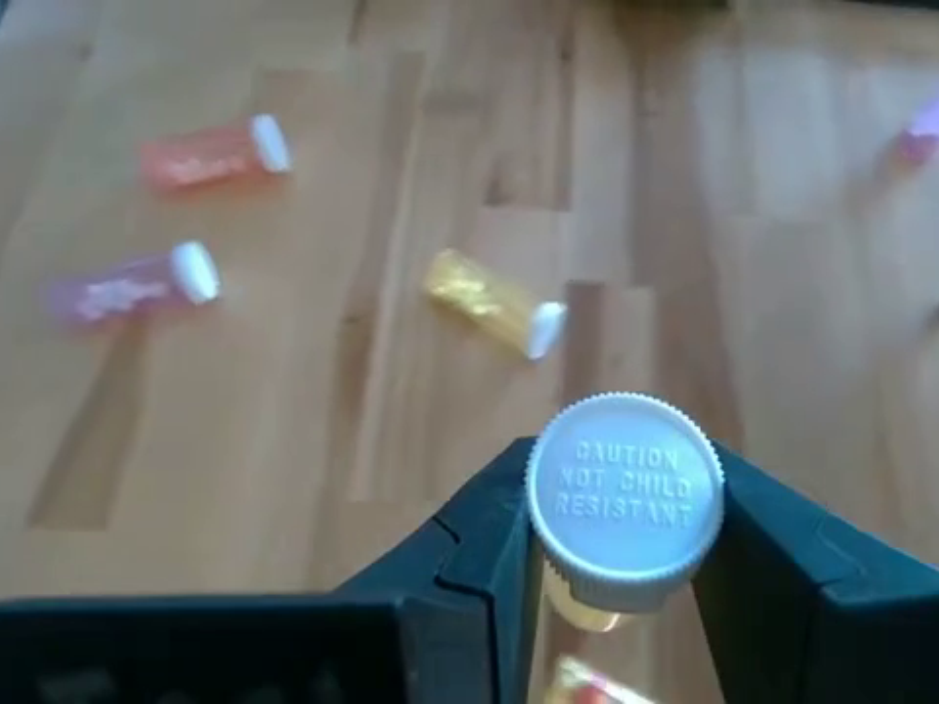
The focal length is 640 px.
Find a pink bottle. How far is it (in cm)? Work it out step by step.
Location: (167, 280)
Edge pixels: (58, 316), (215, 266)
Apparent span = √((215 − 58)² + (316 − 266)²) = 165 px
Real span ≈ 7.4 cm
Distance from the camera = focal length × real span ÷ apparent span = 640 × 7.4 ÷ 165 = 28.7 cm
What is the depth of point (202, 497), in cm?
26.0
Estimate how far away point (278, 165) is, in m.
0.32
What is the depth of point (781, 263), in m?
0.33
